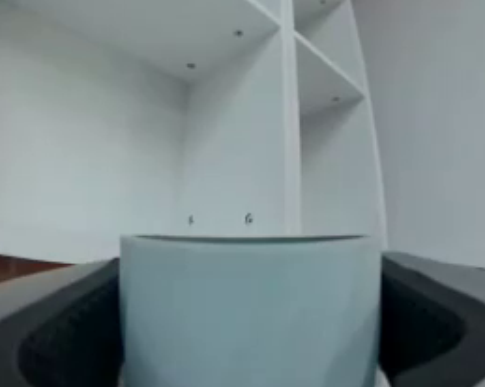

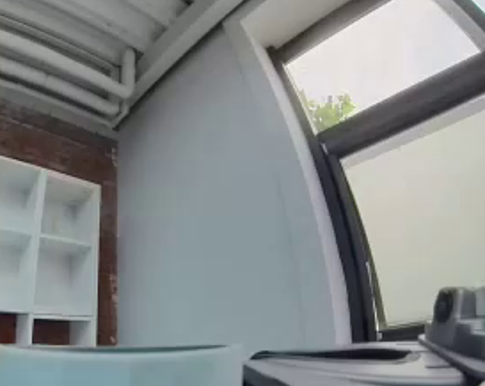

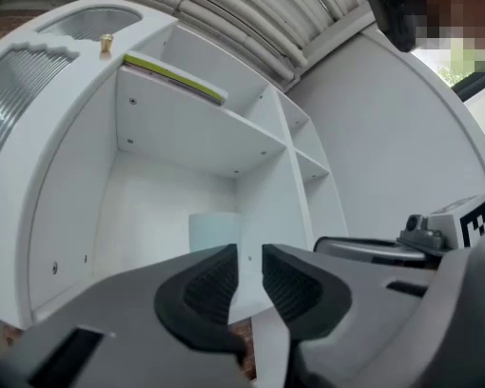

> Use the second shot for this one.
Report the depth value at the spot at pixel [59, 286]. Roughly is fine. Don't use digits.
One hundred one centimetres
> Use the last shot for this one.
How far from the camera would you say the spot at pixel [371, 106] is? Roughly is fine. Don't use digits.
Sixty centimetres
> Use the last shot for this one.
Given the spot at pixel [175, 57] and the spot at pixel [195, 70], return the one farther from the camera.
The spot at pixel [195, 70]
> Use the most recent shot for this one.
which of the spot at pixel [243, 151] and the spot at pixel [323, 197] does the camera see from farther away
The spot at pixel [323, 197]
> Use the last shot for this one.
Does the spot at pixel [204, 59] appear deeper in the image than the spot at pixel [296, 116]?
No
